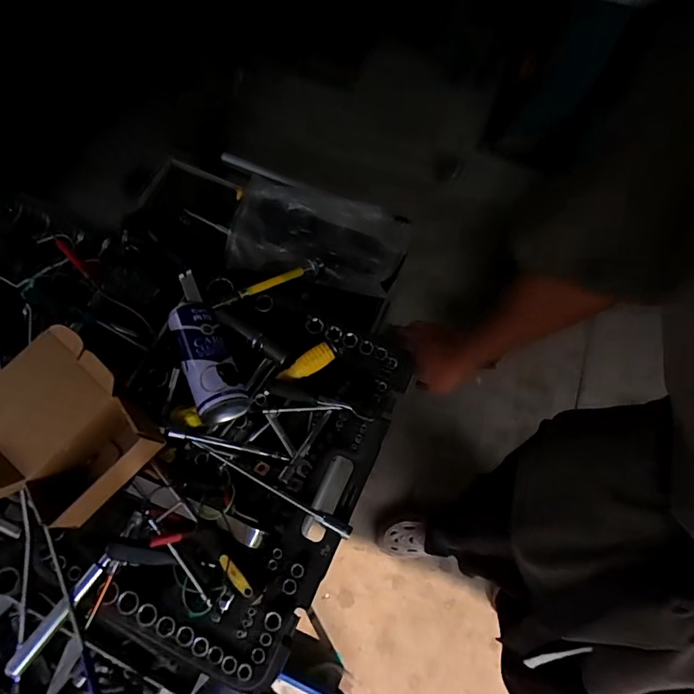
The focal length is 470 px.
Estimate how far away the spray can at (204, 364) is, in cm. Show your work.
Edge pixels: (180, 303), (231, 421)
Actual size ≈ 16.7 cm
Size in the image = √((231 - 180)² + (421 - 303)²) = 129 px
Distance = focal length × actual size / size in the image = 470 × 16.7 / 129 = 60.8 cm
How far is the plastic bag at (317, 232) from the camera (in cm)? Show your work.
Edge pixels: (231, 221), (405, 256)
Actual size ≈ 28.8 cm
Size in the image = √((405 - 231)² + (256 - 221)²) = 177 px
Distance = focal length × actual size / size in the image = 470 × 28.8 / 177 = 76.5 cm
